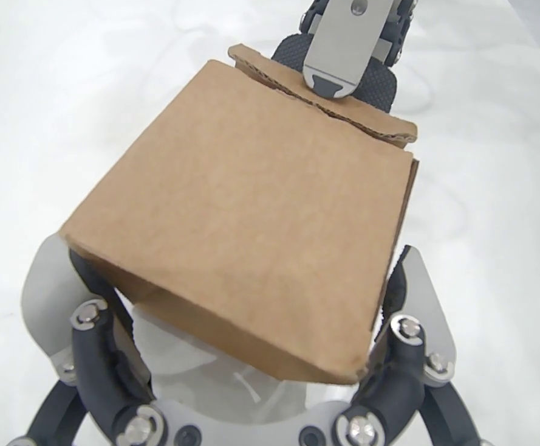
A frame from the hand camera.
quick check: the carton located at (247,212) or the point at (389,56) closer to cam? the carton located at (247,212)
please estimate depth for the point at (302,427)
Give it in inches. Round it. 2 inches
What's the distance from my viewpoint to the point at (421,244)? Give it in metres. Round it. 0.18 metres
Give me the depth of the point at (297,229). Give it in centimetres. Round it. 9 centimetres
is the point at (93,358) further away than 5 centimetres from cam yes
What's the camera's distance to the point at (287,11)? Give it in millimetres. 283 millimetres
